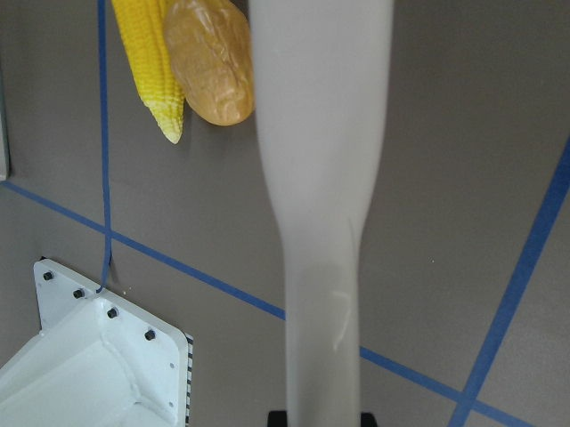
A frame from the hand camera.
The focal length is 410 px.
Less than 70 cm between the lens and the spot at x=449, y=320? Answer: yes
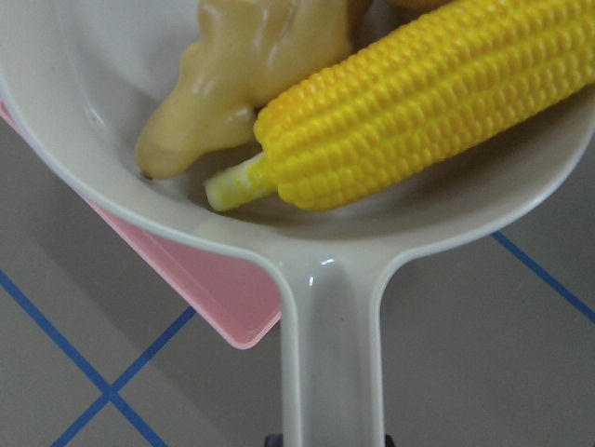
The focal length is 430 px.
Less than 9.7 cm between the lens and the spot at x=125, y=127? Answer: no
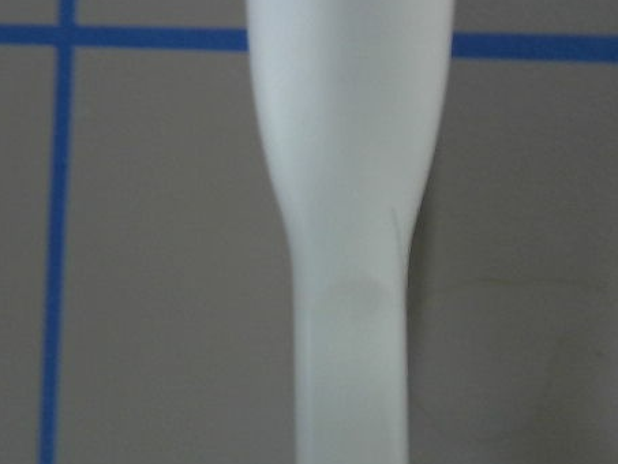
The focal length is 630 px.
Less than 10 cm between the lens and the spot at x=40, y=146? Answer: no
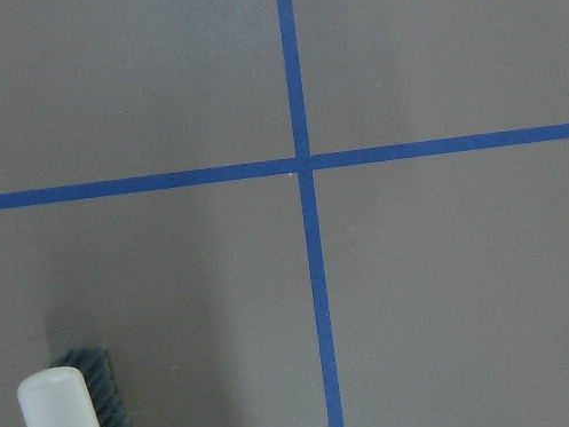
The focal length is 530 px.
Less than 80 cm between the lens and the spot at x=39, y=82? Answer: yes
